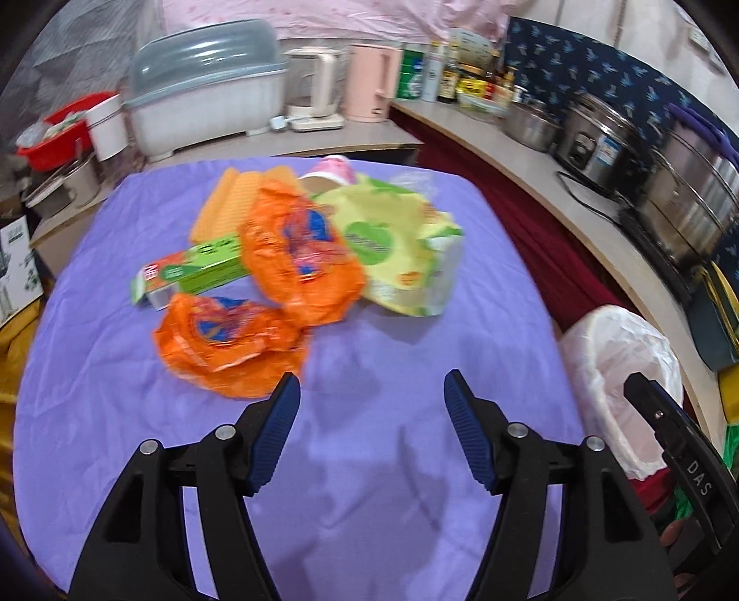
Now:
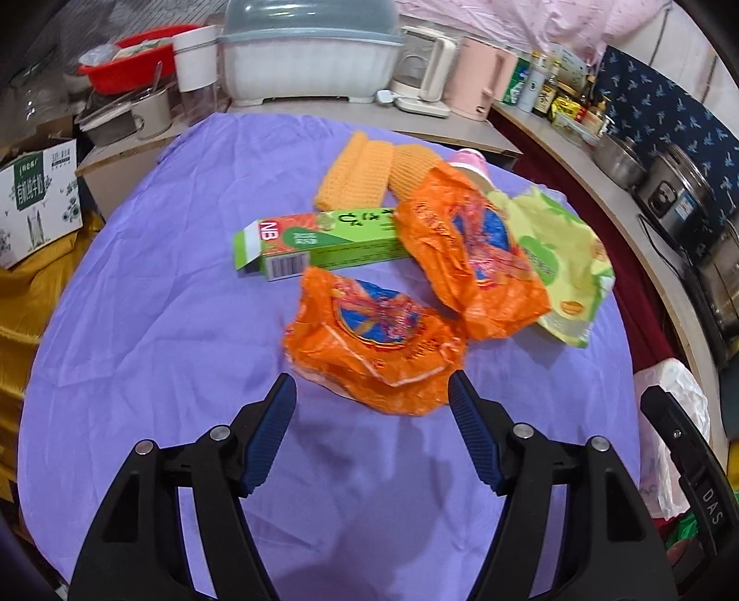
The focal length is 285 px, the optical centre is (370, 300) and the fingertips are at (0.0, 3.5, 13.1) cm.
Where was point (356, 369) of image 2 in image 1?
[193, 362]
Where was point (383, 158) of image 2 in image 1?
[251, 187]
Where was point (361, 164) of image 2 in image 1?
[230, 198]
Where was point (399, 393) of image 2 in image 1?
[239, 380]
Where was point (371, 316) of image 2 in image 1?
[221, 323]
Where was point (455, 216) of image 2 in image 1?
[284, 224]
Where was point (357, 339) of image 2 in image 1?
[202, 342]
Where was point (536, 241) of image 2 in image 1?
[366, 224]
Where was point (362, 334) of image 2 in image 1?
[210, 338]
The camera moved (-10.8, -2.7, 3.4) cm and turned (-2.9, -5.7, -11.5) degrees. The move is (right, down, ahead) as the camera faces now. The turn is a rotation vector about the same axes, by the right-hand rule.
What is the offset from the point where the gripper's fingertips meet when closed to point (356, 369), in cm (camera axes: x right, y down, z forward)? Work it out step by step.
In image 1: (193, 362)
Lens distortion: too large to triangulate
Depth ≈ 15.5 cm
Right of the camera = (x - centre x) · depth / focal length = (356 - 370) · 15.5 / 285 = -0.8 cm
Down from the camera = (y - centre y) · depth / focal length = (369 - 300) · 15.5 / 285 = 3.8 cm
Offset = (right, down, depth) - fingertips = (-0.8, 3.8, 15.5) - (0.0, 3.5, 13.1) = (-0.8, 0.3, 2.4) cm
Between the fingers? no
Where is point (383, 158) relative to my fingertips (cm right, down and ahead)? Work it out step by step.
In image 1: (251, 187)
Lens distortion: too large to triangulate
Depth ≈ 30.5 cm
Right of the camera ≈ 1.5 cm
Down from the camera ≈ -16.6 cm
Offset = (right, down, depth) - fingertips = (1.5, -16.6, 30.5) - (0.0, 3.5, 13.1) = (1.5, -20.1, 17.4) cm
Between the fingers? no
